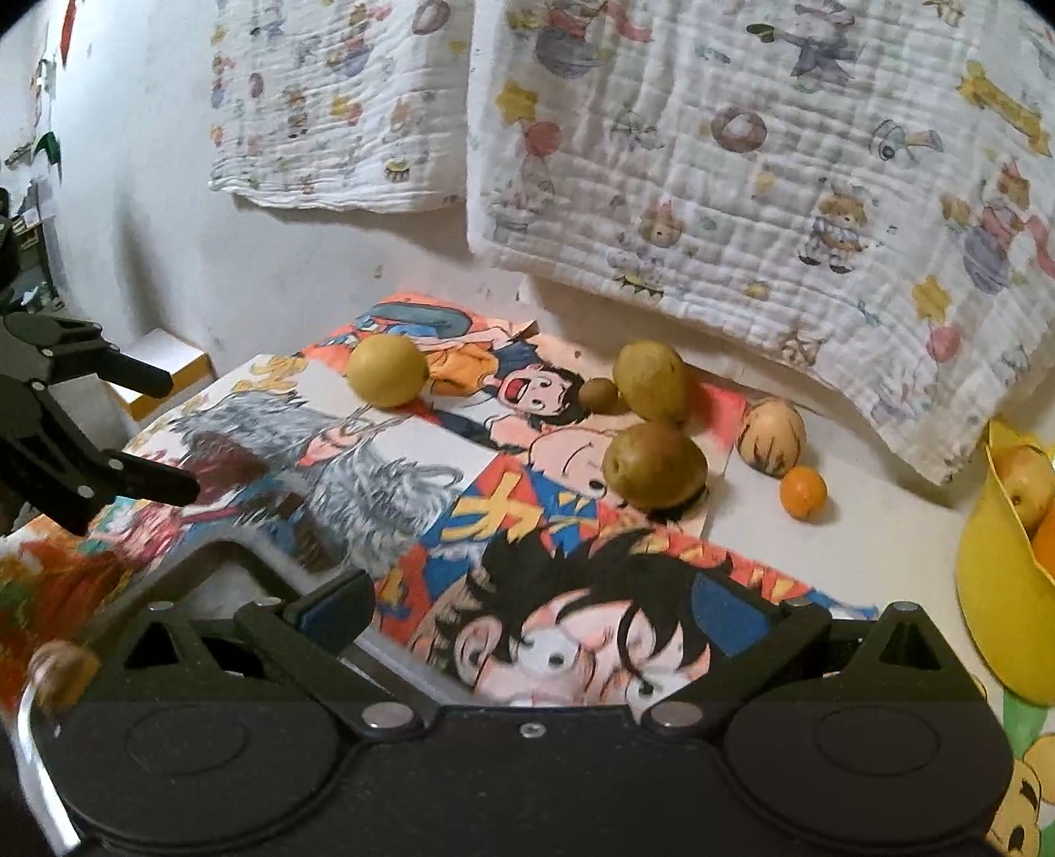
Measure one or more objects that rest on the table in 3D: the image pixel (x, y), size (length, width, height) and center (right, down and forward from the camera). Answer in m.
small brown fruit: [654, 466], [0.062, 0.032, 0.048], [0.074, 0.030, 0.282] m

